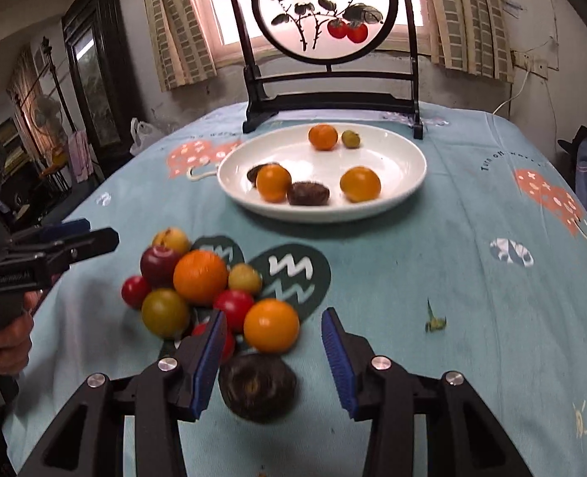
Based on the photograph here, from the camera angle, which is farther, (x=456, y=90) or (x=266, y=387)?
(x=456, y=90)

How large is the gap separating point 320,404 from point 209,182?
1.041 feet

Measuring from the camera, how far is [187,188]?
0.350 meters

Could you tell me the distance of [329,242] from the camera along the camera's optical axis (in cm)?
23.2

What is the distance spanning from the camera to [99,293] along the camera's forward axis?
0.218 metres

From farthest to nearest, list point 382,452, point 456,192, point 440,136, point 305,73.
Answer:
point 305,73 → point 440,136 → point 456,192 → point 382,452

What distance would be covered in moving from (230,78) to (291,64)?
33.4cm

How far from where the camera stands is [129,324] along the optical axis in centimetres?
18.7

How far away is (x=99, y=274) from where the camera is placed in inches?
9.48

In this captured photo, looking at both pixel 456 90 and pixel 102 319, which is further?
pixel 456 90

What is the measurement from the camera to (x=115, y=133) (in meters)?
1.280

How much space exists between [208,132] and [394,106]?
1.358 ft

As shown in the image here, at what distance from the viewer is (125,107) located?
1.180m

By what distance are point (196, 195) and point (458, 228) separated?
32.0 centimetres

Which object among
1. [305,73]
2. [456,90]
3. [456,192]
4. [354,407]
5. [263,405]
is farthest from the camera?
[456,90]

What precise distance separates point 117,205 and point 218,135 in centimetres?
26.7

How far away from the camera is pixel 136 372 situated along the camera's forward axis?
152 millimetres

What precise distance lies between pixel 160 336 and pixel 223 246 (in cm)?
11.0

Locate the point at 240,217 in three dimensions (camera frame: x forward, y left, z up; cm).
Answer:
(27.7, 5.8, 2.3)

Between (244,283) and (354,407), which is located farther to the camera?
(244,283)

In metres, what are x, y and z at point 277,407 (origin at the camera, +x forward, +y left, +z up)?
(0.119, 0.008, -0.093)

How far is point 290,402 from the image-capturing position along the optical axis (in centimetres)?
13.3

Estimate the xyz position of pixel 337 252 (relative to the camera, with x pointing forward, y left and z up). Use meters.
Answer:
(0.221, -0.038, -0.012)
